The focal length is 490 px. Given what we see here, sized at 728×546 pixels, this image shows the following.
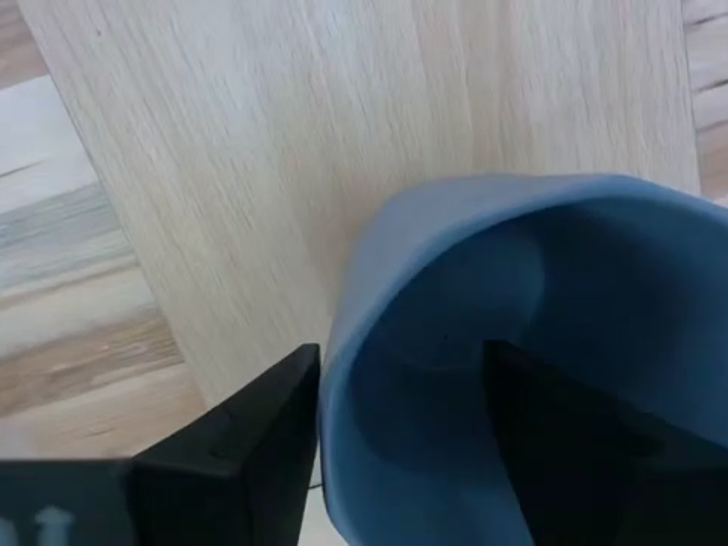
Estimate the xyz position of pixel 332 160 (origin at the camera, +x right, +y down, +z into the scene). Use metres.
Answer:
(-0.011, -0.039, 0.170)

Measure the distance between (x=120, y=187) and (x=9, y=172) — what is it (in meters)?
0.071

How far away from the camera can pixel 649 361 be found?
12.6 cm

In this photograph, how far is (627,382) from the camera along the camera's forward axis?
0.132 m

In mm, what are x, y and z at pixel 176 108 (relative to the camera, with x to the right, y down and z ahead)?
(-62, -55, 162)

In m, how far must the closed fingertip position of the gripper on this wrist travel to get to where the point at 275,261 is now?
0.083

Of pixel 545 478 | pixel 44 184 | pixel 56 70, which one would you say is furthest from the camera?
pixel 44 184

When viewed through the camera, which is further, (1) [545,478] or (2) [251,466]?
(1) [545,478]

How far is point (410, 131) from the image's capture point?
0.169 metres

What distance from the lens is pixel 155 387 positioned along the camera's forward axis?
0.753 ft

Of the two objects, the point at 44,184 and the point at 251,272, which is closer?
the point at 251,272

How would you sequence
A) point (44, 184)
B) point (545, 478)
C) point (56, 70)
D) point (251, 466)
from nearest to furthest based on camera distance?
point (251, 466) → point (545, 478) → point (56, 70) → point (44, 184)

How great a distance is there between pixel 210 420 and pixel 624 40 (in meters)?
0.177

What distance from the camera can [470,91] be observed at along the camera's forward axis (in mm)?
167

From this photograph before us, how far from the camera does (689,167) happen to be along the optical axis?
17.9 cm

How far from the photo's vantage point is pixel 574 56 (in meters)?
0.166

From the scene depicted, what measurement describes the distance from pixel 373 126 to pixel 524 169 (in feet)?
0.182

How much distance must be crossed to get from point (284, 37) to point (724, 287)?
0.139m

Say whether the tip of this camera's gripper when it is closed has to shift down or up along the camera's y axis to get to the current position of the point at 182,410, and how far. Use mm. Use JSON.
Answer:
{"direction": "down", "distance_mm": 46}

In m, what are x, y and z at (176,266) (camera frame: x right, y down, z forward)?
(-0.068, -0.002, 0.176)

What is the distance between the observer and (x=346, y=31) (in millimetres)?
159

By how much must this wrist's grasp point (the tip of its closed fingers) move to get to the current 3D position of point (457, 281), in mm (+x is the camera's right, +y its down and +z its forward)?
(24, -17, 58)

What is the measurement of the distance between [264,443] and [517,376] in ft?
0.156

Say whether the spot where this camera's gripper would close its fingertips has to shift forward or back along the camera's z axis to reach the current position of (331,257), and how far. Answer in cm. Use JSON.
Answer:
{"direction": "forward", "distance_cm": 7.0}

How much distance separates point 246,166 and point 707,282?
13.6 centimetres

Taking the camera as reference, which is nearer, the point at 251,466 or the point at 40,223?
the point at 251,466

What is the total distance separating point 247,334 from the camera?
7.28 inches
